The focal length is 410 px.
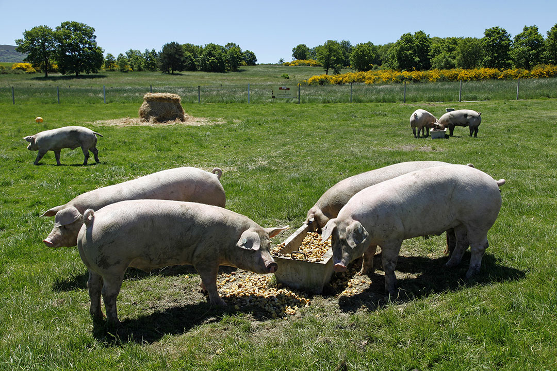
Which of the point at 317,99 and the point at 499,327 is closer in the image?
the point at 499,327

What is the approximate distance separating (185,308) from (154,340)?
26.2 inches

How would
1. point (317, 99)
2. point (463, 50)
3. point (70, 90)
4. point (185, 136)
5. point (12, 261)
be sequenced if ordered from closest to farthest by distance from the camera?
point (12, 261) → point (185, 136) → point (317, 99) → point (70, 90) → point (463, 50)

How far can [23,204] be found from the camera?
8172 mm

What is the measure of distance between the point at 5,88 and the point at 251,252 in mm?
40329

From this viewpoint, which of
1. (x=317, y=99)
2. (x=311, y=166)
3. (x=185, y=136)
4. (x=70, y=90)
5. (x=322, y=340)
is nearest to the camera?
(x=322, y=340)

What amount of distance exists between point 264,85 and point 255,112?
17.2 metres

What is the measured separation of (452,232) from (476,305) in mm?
1870

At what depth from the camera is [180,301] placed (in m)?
4.87

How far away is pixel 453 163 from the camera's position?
10.4 metres

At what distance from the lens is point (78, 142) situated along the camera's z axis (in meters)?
11.7

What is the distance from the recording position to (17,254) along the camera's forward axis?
591cm

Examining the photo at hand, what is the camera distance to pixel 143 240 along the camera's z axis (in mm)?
4230

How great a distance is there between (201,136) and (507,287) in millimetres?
13035

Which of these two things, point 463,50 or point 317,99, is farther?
point 463,50

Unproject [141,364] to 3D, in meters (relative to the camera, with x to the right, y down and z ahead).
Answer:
(-1.19, 1.56, 3.53)

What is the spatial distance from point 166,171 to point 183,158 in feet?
19.5

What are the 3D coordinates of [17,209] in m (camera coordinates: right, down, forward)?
(-5.04, 0.47, 7.84)

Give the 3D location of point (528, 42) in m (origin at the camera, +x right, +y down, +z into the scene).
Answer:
(33.58, -19.19, 54.44)

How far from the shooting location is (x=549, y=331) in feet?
11.1

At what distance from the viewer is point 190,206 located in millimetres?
4668

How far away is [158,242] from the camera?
434cm

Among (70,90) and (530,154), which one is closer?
(530,154)
